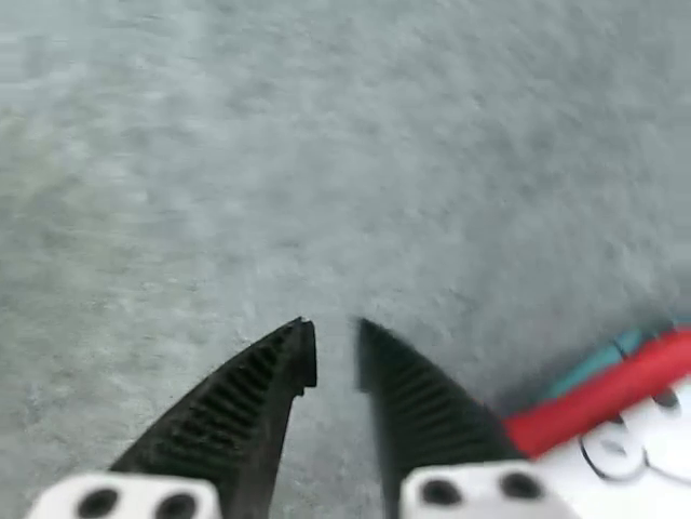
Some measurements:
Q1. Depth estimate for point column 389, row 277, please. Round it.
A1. 27 centimetres.

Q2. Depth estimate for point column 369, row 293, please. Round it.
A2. 27 centimetres.

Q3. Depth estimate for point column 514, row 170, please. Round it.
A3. 26 centimetres.

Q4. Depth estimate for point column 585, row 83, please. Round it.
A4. 26 centimetres.

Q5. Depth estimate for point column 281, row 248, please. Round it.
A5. 27 centimetres.

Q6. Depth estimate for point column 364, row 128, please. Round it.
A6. 26 centimetres.

